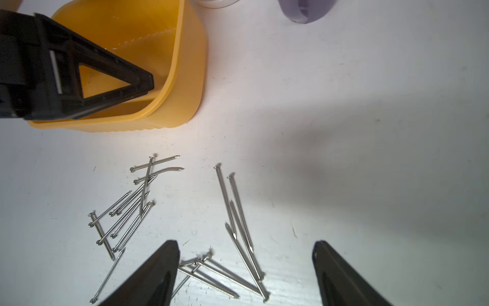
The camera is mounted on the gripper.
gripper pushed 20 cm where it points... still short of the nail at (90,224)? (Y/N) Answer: N
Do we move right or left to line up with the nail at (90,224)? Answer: Horizontally, the nail at (90,224) is offset from the gripper to the left.
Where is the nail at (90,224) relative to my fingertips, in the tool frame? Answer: The fingertips will meet the nail at (90,224) after a gripper-frame move of 21.4 cm left, 10.2 cm down and 10.5 cm forward.
